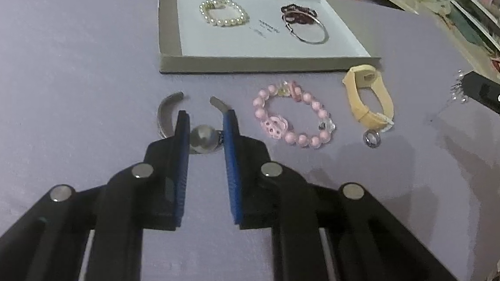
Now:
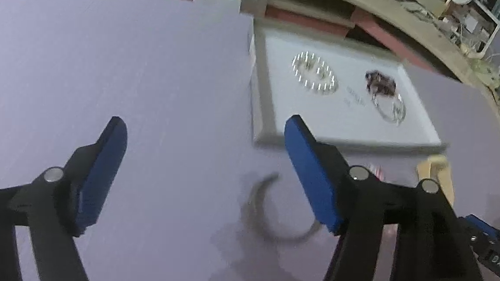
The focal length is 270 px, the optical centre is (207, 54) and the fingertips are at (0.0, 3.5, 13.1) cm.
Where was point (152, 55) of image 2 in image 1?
[73, 22]
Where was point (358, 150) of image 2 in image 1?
[271, 70]
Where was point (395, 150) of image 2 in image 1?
[315, 66]
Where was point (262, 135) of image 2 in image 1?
[166, 65]
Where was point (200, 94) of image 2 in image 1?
[112, 43]
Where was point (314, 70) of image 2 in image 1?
[223, 10]
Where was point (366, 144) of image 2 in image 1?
[277, 59]
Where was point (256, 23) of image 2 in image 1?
out of view
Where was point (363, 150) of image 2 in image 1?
[276, 70]
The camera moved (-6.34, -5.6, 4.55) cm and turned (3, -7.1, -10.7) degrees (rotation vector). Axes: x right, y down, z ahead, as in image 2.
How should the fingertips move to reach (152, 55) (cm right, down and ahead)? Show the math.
In image 1: (73, 22)
Lens distortion: too large to triangulate
Estimated depth ≈ 30.8 cm
Right of the camera ≈ -6.4 cm
Down from the camera ≈ 0.2 cm
Offset = (right, down, depth) - fingertips = (-6.4, 0.2, 30.8) - (0.0, 3.5, 13.1) = (-6.4, -3.3, 17.7) cm
Between the fingers? no
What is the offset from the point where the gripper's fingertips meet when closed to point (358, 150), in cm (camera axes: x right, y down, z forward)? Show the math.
In image 1: (271, 70)
Lens distortion: too large to triangulate
Estimated depth ≈ 24.1 cm
Right of the camera ≈ 16.2 cm
Down from the camera ≈ 10.3 cm
Offset = (right, down, depth) - fingertips = (16.2, 10.3, 24.1) - (0.0, 3.5, 13.1) = (16.2, 6.8, 11.0) cm
Between the fingers? no
